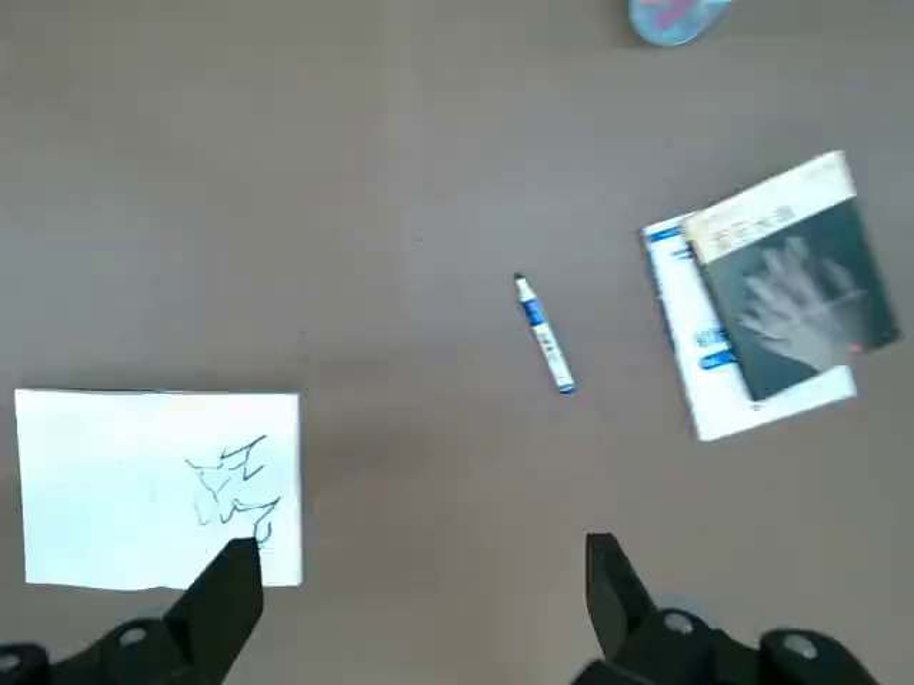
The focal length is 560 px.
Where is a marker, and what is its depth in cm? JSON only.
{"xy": [529, 298], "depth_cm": 57.3}
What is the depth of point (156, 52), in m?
0.547
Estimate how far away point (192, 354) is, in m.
0.576
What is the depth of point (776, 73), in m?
0.567
